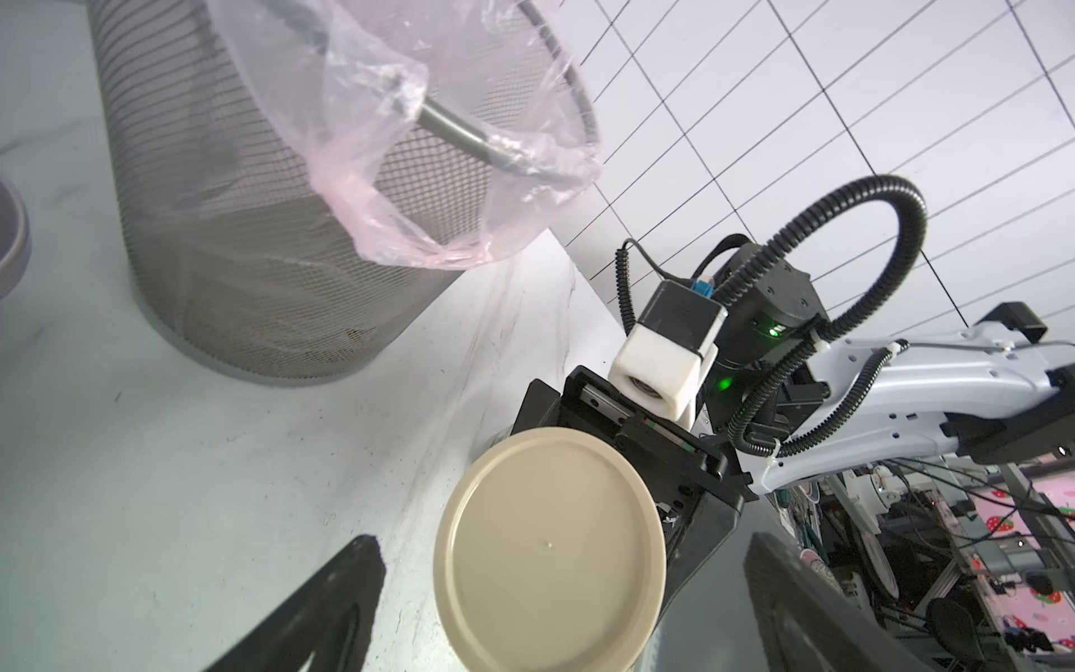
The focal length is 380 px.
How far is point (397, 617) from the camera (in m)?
0.28
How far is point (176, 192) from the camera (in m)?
0.17
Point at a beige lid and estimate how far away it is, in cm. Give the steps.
Location: (549, 553)
Opposite edges: (434, 549), (665, 549)
Size in pixels = 665 - 434 = 231 px
True size ≈ 7.9 cm
Distance from the camera = focal length · true size / size in pixels = 380 · 7.9 / 231 = 13.0 cm
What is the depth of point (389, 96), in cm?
11.1
